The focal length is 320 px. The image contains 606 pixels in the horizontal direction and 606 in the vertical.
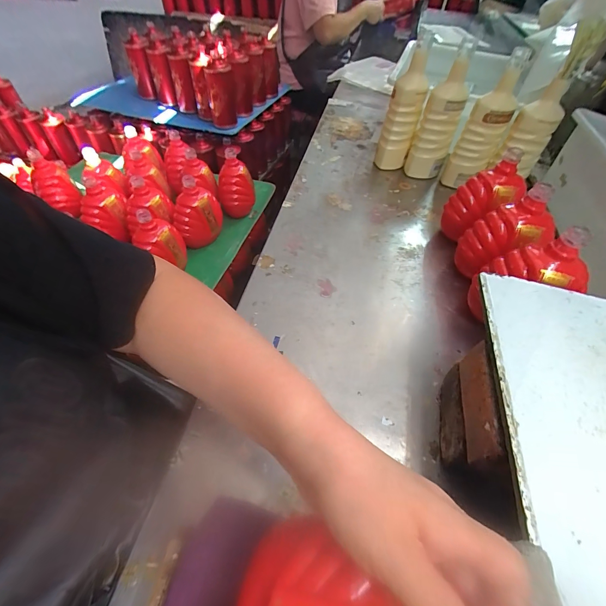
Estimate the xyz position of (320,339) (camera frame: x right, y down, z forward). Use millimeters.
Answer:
(24, 51, 449)

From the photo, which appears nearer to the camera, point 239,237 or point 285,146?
point 239,237

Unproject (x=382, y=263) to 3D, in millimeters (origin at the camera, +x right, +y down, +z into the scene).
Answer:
(143, -71, 570)

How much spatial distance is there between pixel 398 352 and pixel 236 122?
0.927 m

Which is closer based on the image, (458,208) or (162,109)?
(458,208)

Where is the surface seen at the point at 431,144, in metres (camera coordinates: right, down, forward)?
(0.284, -0.351, 0.705)

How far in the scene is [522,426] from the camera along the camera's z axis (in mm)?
264

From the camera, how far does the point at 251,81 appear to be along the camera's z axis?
3.112 ft

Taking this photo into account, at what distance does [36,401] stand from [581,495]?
38.2cm

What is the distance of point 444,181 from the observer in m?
0.768

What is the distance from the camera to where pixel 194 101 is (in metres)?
1.014

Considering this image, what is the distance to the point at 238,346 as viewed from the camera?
9.59 inches

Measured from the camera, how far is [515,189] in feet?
1.743

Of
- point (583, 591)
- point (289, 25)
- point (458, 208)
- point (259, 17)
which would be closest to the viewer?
point (583, 591)

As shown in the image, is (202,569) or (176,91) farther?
(176,91)

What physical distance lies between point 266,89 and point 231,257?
62.8 cm

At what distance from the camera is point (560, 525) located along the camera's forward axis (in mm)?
217

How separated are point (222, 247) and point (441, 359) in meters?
0.592

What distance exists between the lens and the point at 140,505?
0.299m

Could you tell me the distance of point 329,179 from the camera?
2.413 ft

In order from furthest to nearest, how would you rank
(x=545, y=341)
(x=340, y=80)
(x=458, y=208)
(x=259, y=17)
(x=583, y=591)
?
1. (x=259, y=17)
2. (x=340, y=80)
3. (x=458, y=208)
4. (x=545, y=341)
5. (x=583, y=591)

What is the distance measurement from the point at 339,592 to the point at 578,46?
874 mm

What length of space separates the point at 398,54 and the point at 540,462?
1300mm
